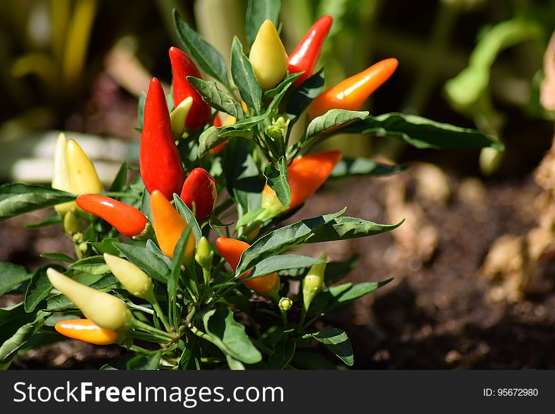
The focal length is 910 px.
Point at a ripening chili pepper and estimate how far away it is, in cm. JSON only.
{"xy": [159, 145], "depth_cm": 29.6}
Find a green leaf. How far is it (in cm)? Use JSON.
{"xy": [422, 132], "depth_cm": 33.2}
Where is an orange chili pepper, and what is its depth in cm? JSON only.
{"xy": [353, 89], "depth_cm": 31.3}
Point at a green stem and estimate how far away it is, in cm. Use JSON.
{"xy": [152, 330], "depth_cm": 28.8}
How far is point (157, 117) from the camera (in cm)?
29.5
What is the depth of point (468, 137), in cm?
32.8
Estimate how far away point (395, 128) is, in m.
0.334
